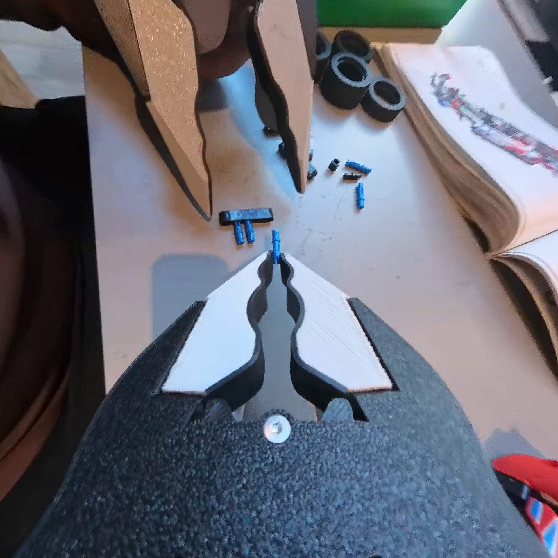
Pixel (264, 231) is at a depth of 176 millimetres.
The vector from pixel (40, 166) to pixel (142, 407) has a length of 307 millimetres.
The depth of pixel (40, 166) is 235 millimetres.
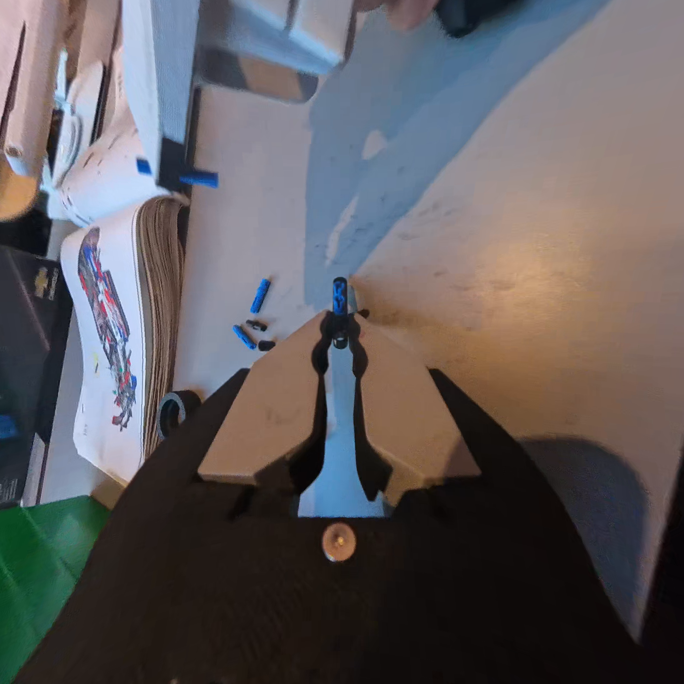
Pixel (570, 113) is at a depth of 110 millimetres.
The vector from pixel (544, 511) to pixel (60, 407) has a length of 549 millimetres.
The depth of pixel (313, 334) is 112 millimetres.
